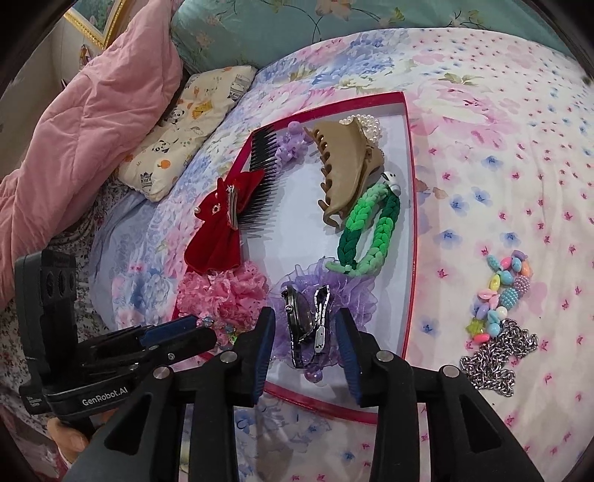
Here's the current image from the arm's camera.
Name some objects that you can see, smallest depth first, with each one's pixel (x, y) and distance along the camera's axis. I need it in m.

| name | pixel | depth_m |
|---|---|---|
| black metal hair clip | [304, 328] | 0.126 |
| purple scrunchie | [355, 294] | 0.134 |
| green braided hair tie | [389, 192] | 0.160 |
| brown claw clip | [348, 157] | 0.167 |
| pink lace scrunchie | [234, 300] | 0.170 |
| red velvet bow | [215, 246] | 0.188 |
| white pearl hair tie | [371, 125] | 0.202 |
| red and white tray | [295, 233] | 0.205 |
| purple scrunchie | [293, 144] | 0.234 |
| black comb | [264, 144] | 0.250 |

